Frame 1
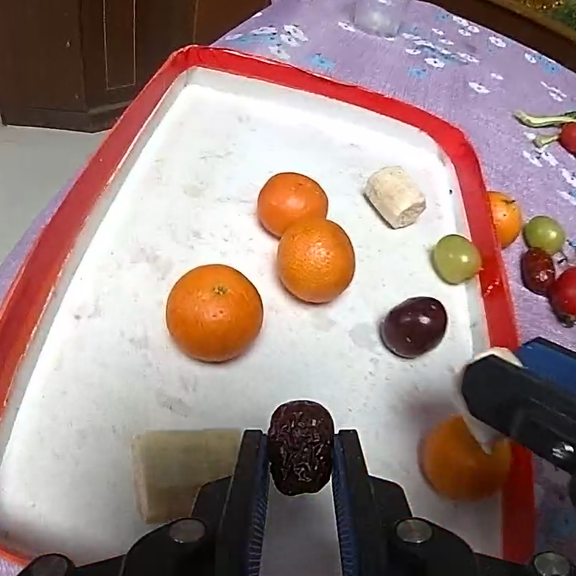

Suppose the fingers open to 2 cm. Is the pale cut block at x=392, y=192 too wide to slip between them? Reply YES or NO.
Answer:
YES
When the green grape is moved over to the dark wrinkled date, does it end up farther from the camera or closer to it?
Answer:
closer
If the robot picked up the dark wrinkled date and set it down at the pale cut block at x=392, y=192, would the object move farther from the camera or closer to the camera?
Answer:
farther
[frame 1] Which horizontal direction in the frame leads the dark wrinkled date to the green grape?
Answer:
right
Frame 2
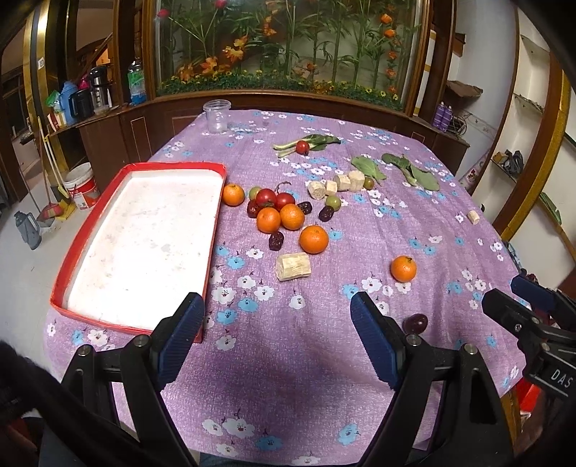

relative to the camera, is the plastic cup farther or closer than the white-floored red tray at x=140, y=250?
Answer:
farther
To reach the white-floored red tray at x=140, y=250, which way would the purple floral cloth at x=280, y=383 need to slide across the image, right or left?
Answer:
left
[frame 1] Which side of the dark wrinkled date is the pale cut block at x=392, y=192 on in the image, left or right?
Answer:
right
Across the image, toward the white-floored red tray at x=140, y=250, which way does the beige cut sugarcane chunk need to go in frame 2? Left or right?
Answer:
left
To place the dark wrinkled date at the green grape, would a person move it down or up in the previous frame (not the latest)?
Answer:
up
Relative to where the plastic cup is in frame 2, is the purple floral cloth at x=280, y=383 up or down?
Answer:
down
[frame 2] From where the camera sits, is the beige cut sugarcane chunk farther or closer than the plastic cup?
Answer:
closer
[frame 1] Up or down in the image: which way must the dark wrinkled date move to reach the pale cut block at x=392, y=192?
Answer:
up
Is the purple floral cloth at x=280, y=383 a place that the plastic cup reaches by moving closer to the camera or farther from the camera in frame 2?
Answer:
closer
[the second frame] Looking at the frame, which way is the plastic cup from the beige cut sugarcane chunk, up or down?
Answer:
up
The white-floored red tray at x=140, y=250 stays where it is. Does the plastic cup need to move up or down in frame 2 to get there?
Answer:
down
